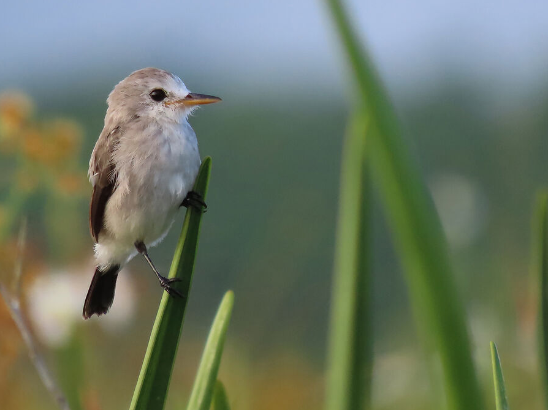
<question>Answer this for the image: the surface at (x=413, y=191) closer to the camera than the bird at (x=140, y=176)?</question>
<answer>Yes.</answer>
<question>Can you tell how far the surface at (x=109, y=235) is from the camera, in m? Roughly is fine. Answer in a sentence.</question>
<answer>The surface at (x=109, y=235) lies at roughly 0.46 meters from the camera.</answer>
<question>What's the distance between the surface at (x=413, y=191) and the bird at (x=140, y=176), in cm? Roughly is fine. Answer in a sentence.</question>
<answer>The direct distance between the surface at (x=413, y=191) and the bird at (x=140, y=176) works out to 19 centimeters.</answer>
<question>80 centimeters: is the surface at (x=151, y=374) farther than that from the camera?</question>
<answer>No.</answer>
